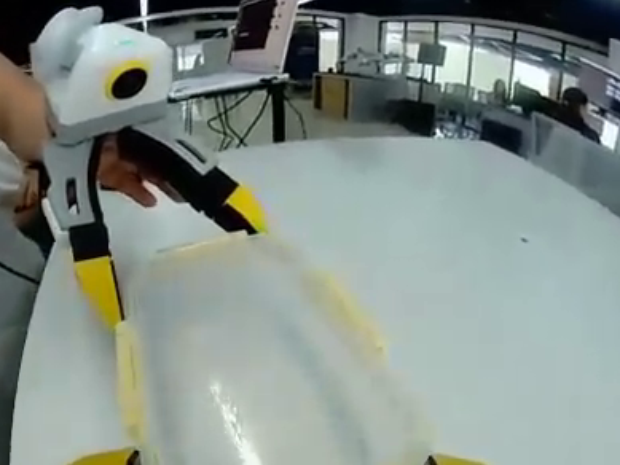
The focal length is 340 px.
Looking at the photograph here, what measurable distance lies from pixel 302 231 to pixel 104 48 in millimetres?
279

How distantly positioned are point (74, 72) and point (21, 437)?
24.1cm

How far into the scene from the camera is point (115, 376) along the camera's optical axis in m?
0.193

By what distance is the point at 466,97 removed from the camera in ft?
14.977

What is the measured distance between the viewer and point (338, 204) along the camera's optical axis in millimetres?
448

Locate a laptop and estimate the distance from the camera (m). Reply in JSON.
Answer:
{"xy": [258, 29], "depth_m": 0.748}

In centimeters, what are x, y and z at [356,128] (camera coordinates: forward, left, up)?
(458.0, -66.4, 148.8)

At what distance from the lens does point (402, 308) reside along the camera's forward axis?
0.902 feet

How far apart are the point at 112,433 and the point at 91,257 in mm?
112

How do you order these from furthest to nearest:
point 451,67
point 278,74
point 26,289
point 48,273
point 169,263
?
point 451,67, point 278,74, point 48,273, point 26,289, point 169,263

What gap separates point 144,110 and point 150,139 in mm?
23

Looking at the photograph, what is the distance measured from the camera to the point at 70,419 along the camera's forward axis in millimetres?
156

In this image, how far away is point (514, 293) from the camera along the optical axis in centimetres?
30.3

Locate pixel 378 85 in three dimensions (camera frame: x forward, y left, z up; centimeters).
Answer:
(474.4, -107.0, 228.3)

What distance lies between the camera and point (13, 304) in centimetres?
24.3

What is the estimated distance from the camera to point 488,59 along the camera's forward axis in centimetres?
443.4

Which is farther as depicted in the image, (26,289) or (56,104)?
(26,289)

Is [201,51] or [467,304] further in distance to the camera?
[201,51]
